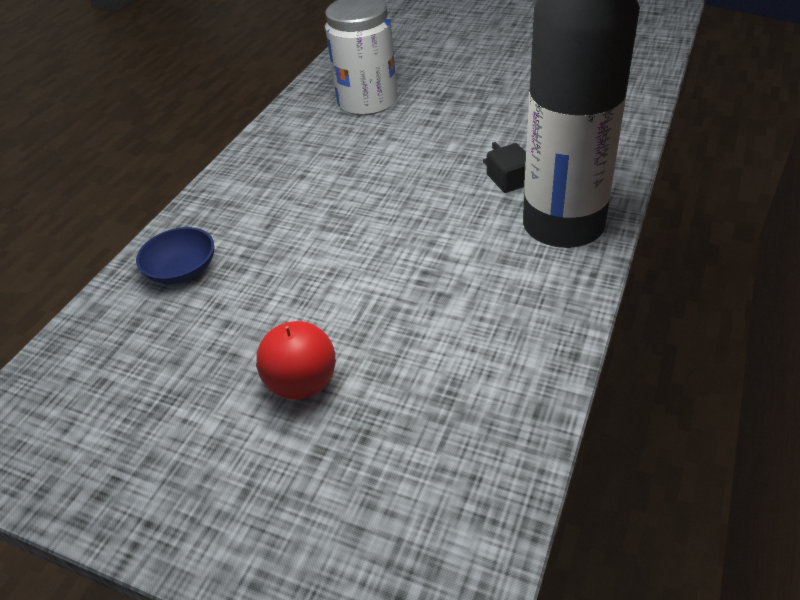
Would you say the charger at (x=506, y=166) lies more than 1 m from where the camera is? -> no
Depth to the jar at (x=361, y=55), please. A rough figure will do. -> roughly 0.89 m
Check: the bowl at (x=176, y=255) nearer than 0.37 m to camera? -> no
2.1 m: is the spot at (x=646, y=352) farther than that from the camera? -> no
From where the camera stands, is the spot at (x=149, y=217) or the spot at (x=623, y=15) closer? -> the spot at (x=623, y=15)
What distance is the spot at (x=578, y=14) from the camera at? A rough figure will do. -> roughly 0.57 m
